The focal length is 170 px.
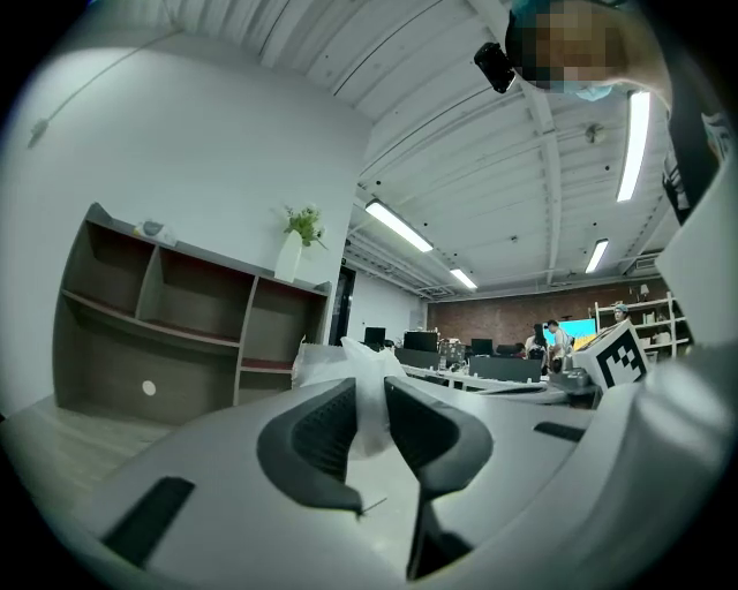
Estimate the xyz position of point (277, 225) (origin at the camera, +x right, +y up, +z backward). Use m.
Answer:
(-0.367, 0.285, -0.622)

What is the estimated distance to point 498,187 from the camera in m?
1.518

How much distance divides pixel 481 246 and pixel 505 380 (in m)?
2.205

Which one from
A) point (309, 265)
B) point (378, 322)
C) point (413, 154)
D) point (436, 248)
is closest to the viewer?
point (309, 265)

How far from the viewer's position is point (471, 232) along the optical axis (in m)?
2.401

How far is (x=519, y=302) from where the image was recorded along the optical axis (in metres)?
3.662

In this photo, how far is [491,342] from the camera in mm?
3683

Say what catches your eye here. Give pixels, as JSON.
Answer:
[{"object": "pack", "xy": [347, 363]}]

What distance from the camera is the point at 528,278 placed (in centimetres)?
336.0

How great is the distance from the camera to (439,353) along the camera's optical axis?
2302 millimetres

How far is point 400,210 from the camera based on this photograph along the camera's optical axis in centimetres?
221.4

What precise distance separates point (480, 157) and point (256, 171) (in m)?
1.889

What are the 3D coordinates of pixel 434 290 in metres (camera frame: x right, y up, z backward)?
(1.808, 0.144, -4.659)

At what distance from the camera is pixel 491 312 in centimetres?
404.8

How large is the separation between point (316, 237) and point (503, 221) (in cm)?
266.0

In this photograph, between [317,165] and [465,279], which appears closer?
[317,165]

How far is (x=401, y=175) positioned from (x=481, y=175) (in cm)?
86.9

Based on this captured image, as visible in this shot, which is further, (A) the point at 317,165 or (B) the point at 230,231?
(A) the point at 317,165
